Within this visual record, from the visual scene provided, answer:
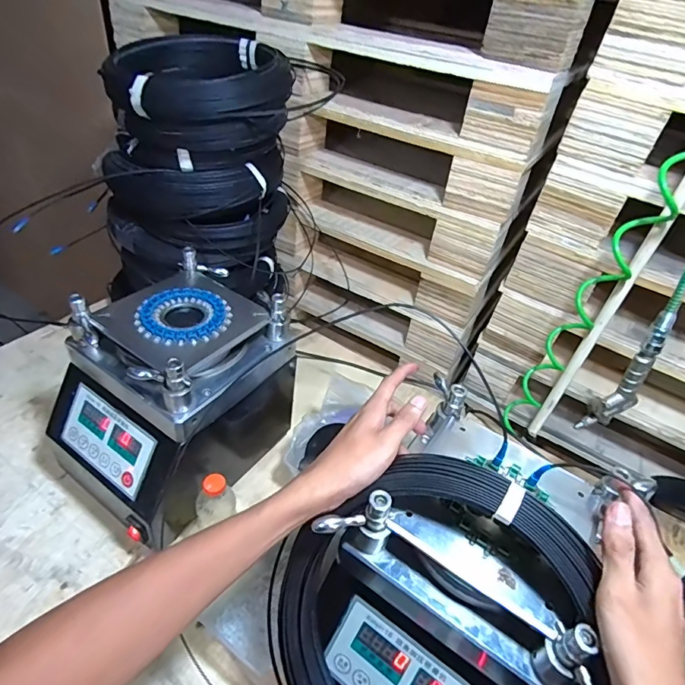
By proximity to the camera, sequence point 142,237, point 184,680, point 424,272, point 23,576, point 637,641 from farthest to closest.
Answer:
point 424,272 > point 142,237 > point 23,576 > point 184,680 > point 637,641

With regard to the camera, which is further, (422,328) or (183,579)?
(422,328)

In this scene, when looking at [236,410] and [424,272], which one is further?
[424,272]

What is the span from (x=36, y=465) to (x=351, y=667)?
56.1cm

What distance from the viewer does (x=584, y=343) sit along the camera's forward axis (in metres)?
0.75

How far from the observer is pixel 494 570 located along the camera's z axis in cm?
38.6

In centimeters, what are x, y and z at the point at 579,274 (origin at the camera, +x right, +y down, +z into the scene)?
(40.3, -11.6, 77.4)

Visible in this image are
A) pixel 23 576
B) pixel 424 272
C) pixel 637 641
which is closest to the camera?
pixel 637 641

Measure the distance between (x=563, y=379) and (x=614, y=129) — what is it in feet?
1.31

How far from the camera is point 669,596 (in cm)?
32.3

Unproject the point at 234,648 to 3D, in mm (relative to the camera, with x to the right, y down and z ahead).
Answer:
(-126, 356, 529)

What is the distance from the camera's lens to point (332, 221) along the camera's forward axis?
1.04 metres

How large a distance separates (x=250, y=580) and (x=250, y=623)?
62 millimetres

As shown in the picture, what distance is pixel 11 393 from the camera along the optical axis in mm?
806

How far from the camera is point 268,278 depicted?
96.9 centimetres

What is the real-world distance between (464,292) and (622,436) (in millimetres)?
454

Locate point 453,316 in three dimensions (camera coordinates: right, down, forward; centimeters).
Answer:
(24.0, -5.6, 97.7)

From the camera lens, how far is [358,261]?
3.633 feet

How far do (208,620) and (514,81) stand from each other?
877 mm

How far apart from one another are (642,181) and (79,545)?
37.45 inches

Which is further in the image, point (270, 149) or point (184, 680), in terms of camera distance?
point (270, 149)

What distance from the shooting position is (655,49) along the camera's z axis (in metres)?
0.60

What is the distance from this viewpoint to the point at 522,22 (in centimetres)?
65.4
